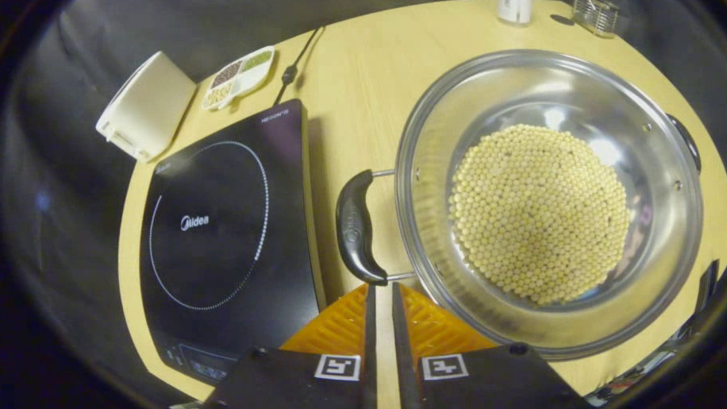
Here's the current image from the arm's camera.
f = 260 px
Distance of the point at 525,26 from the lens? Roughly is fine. 28 centimeters
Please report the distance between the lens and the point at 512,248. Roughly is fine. 19 centimeters
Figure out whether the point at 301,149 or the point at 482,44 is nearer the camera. the point at 301,149
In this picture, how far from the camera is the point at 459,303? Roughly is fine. 13 centimeters
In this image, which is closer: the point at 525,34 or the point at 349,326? the point at 349,326
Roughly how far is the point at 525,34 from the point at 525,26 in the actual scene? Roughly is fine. 3 centimeters
